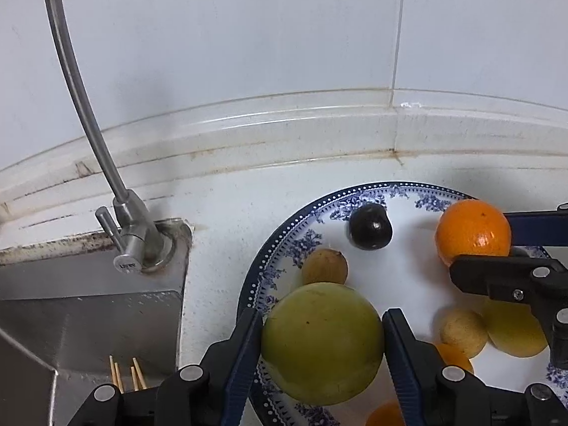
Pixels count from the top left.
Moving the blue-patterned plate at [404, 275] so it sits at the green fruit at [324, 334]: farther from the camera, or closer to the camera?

Closer

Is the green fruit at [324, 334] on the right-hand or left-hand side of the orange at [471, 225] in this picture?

Left

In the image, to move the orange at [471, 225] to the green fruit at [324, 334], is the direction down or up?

Down

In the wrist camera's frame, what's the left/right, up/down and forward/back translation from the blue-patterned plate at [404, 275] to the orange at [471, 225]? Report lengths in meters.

0.02 meters right, 0.03 meters up, 0.06 meters back

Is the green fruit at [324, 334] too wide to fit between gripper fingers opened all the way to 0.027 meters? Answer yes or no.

Yes

